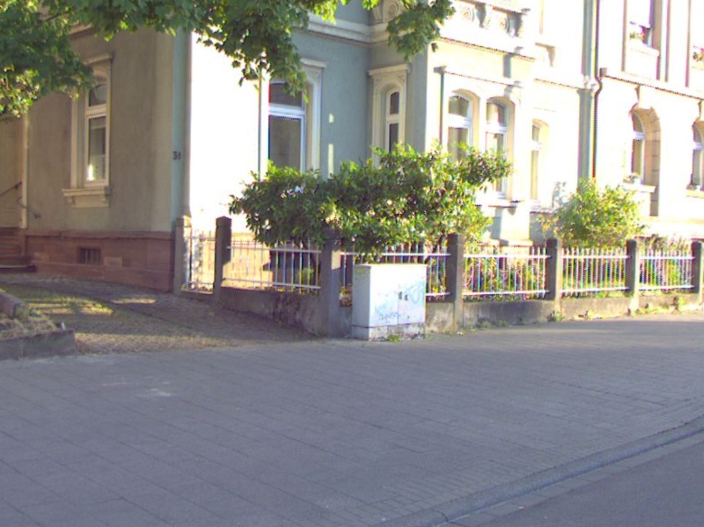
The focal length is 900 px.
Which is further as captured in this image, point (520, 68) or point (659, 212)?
point (659, 212)

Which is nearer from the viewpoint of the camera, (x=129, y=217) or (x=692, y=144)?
(x=129, y=217)

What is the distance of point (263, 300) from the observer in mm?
12696

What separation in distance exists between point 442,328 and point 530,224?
277 inches

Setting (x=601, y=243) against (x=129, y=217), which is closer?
(x=129, y=217)

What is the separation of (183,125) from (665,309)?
31.2 ft

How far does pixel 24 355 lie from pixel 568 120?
16702mm

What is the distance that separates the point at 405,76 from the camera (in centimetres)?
1685

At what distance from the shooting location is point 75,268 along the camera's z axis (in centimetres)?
1644

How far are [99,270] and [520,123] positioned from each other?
351 inches

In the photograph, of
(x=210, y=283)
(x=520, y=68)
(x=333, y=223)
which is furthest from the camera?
(x=520, y=68)

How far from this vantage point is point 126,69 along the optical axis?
15288mm

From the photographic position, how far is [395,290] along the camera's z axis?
12111mm

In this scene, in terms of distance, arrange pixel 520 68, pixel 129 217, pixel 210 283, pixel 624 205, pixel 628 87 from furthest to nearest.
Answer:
pixel 628 87 > pixel 624 205 > pixel 520 68 > pixel 129 217 > pixel 210 283

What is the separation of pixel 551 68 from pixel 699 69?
7.57m

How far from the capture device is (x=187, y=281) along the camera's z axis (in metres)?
14.1

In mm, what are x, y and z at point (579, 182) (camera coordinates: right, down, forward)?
(5445, -1907, 22874)

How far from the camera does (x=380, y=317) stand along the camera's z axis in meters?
11.9

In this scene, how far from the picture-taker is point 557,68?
2193cm

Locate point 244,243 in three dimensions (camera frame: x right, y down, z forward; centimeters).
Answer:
(-187, -33, 1529)

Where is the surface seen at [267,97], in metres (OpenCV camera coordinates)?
(-1.50, -2.77, 15.49)

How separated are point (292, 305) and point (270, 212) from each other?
51.8 inches

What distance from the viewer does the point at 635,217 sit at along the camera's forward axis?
22444 millimetres
